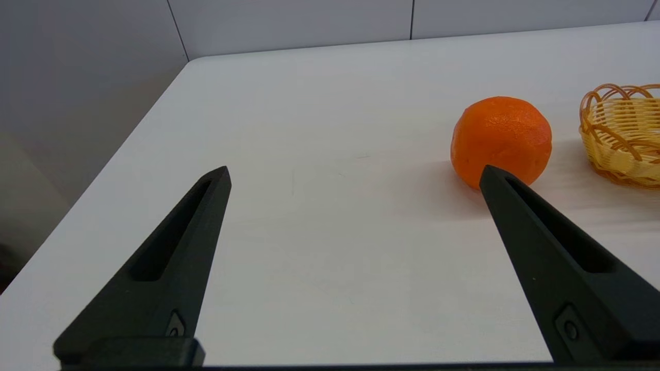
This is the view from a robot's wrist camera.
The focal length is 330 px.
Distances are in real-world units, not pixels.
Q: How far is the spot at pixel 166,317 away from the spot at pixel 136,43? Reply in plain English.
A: Around 0.661 m, point to point.
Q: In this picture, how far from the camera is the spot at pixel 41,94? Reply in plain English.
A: I'd estimate 0.632 m.
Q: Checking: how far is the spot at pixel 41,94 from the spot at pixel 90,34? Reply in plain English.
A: Somewhere around 0.178 m.
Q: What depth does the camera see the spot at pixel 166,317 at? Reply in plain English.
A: I'd estimate 0.069 m.
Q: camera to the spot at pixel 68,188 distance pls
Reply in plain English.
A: It's 0.788 m away.
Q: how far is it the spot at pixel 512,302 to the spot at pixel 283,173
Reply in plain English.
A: Just about 0.218 m.
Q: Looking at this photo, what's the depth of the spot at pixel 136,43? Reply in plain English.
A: I'd estimate 0.578 m.
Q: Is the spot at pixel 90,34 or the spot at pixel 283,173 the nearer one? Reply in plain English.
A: Pretty sure it's the spot at pixel 283,173.
